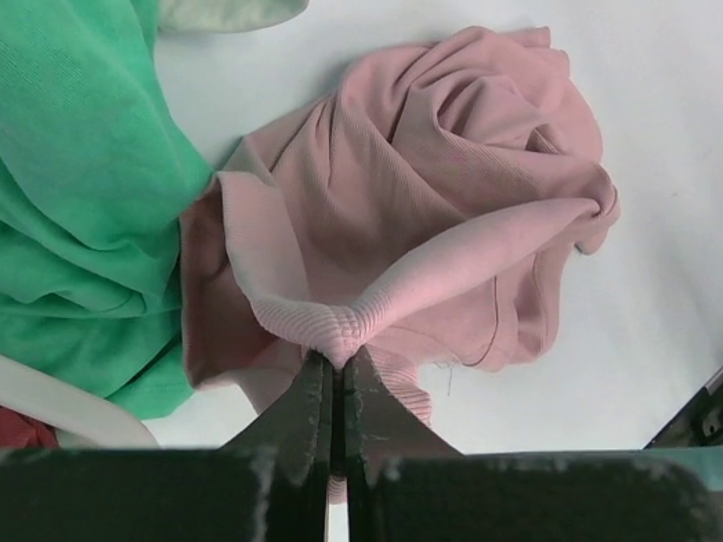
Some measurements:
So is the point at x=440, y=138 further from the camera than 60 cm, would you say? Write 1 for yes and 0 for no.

0

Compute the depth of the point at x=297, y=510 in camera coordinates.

Around 4 cm

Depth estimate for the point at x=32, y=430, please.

Around 21 cm

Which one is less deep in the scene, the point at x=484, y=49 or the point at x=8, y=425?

The point at x=8, y=425

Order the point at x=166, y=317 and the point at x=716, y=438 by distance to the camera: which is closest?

The point at x=166, y=317

